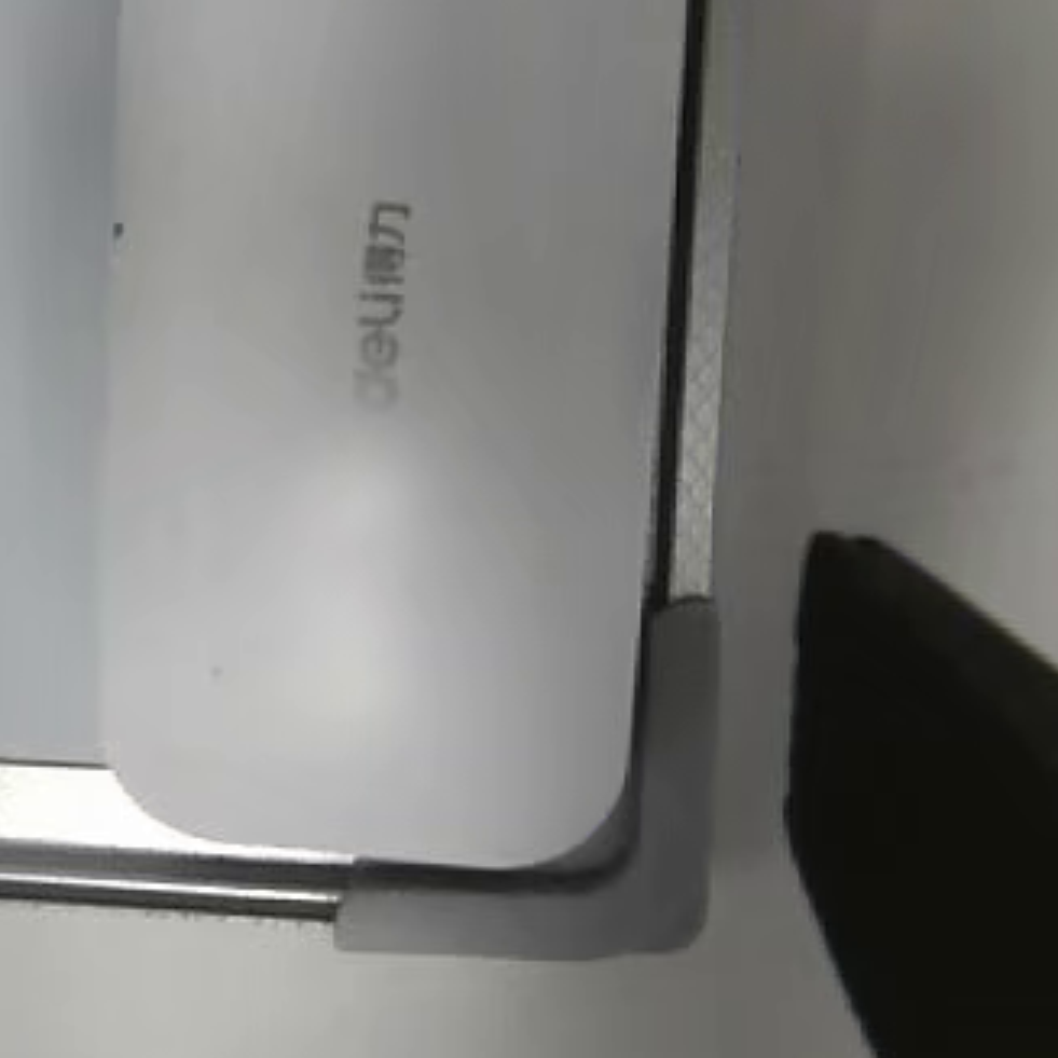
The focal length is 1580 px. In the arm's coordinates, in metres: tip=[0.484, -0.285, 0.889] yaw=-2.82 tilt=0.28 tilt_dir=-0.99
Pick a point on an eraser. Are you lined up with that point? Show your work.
Eraser: pixel (393, 250)
Spot straight below the gripper: (345, 480)
Error right in the image ≈ 0.005 m
Error up in the image ≈ 0.025 m
Image right, in the arm's axes = (cos(yaw), sin(yaw)) = (cos(-2.82), sin(-2.82)) = (-0.949, -0.316)
Image up, in the arm's axes = (-sin(yaw), cos(yaw)) = (0.316, -0.949)
Move = error right × image right + error up × image up = 0.005 × (-0.949, -0.316) + 0.025 × (0.316, -0.949) = (0.003, -0.025) m
Goal = tip + move = (0.484, -0.285) + (0.003, -0.025) = (0.487, -0.310) m
Length of the move = √(0.003² + (-0.025)²) = 0.025 m
Lined up (within 0.02 m)? 0.025 ≥ 0.02, so no
